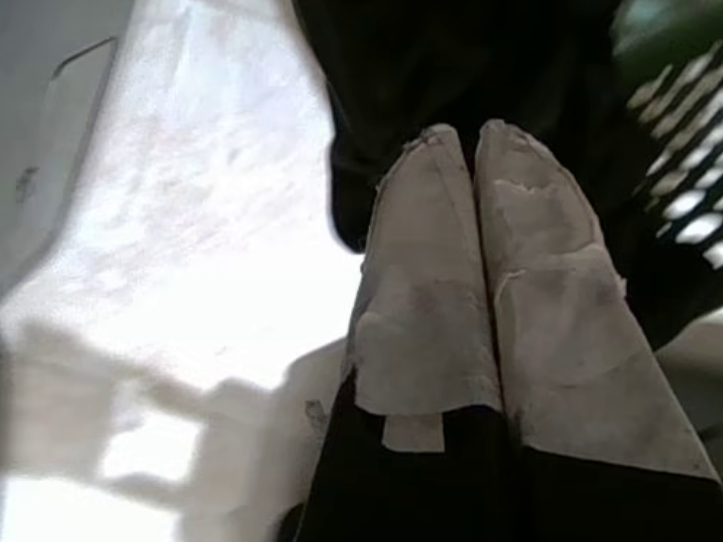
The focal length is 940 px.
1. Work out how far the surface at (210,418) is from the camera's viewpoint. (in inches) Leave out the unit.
31.5
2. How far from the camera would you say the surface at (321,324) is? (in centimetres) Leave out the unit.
75.6
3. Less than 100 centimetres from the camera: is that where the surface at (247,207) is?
yes
